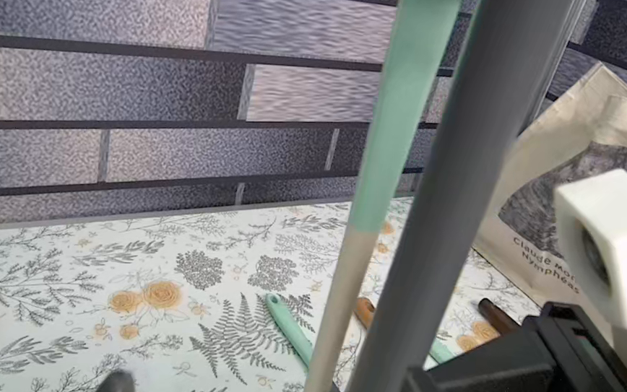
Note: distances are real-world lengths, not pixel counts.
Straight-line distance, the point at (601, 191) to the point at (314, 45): 0.56 metres.
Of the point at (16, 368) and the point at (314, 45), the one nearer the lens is the point at (16, 368).
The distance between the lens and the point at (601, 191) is 0.15 metres.
